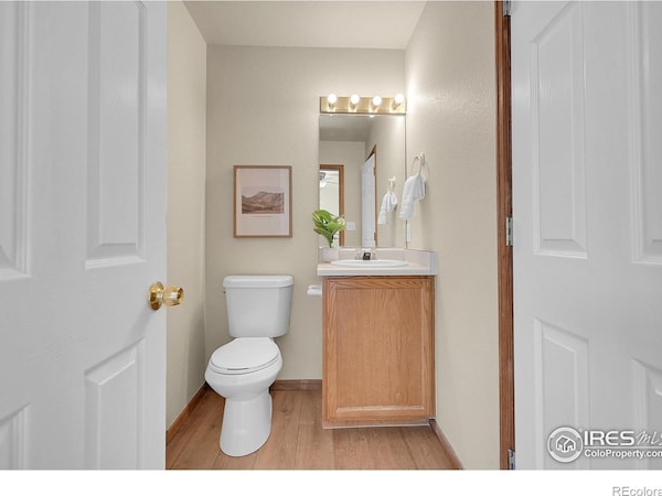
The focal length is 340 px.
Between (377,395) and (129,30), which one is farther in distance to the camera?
(377,395)

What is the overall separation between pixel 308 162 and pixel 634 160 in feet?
6.89

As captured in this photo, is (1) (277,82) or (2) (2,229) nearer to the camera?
(2) (2,229)

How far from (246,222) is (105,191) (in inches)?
76.9

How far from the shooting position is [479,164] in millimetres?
1360

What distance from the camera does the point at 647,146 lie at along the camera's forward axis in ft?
2.10

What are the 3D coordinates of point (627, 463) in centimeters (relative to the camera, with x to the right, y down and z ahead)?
(59, 43, 69)

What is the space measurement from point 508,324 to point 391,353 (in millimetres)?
878

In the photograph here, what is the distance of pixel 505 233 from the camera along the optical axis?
1.15 metres

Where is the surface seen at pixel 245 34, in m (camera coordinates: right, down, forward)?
(-0.60, -1.49, 2.39)

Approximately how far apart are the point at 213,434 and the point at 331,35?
2656 millimetres

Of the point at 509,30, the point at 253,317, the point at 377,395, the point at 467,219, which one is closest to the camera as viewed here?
the point at 509,30

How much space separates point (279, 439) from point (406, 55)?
8.74 feet

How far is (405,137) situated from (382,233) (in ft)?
2.42

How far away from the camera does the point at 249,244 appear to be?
2.55m

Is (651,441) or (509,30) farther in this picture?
(509,30)

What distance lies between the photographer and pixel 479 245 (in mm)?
1376

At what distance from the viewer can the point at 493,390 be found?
1251 mm

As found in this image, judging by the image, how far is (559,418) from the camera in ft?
2.90

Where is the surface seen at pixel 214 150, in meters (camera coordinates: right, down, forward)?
(-0.86, -0.72, 2.53)

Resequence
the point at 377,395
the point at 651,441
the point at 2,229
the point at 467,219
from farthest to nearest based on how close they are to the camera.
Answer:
the point at 377,395 → the point at 467,219 → the point at 651,441 → the point at 2,229

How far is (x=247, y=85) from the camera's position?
2533 millimetres

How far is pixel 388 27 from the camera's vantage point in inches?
90.4
